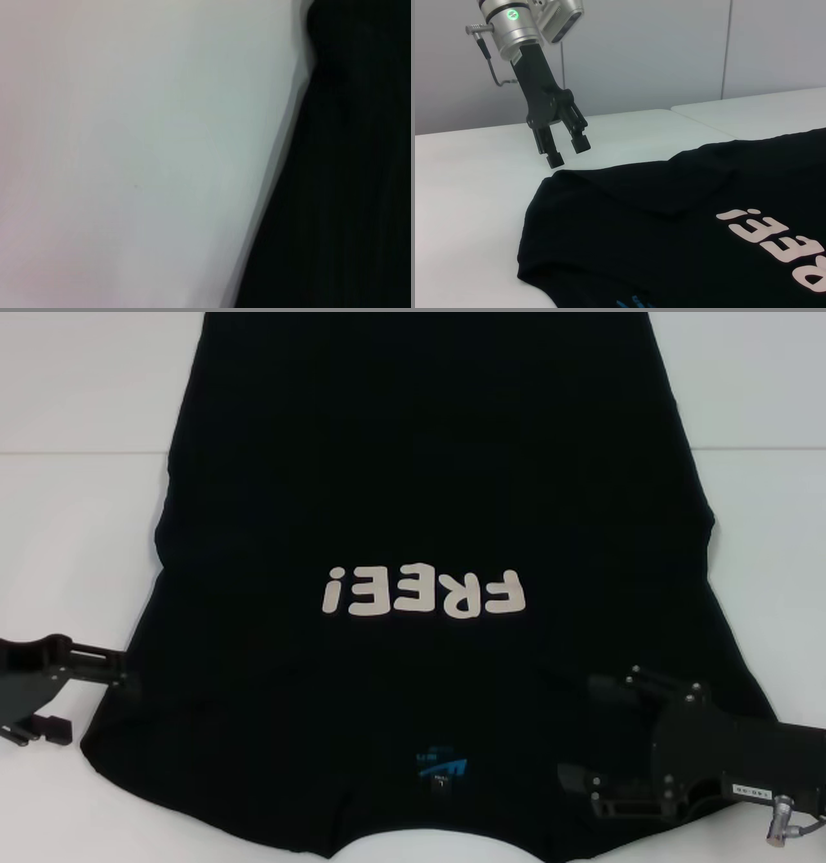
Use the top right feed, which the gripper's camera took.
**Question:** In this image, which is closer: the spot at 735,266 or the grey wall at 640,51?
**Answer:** The spot at 735,266

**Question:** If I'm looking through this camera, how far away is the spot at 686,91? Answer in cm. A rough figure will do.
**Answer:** 96 cm

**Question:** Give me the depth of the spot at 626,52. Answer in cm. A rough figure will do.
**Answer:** 89 cm

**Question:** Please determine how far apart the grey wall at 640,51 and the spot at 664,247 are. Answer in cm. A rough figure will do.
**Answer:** 63 cm

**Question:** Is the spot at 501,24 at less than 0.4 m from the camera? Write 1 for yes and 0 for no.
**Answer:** 0

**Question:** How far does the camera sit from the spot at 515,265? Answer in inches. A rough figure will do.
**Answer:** 14 in

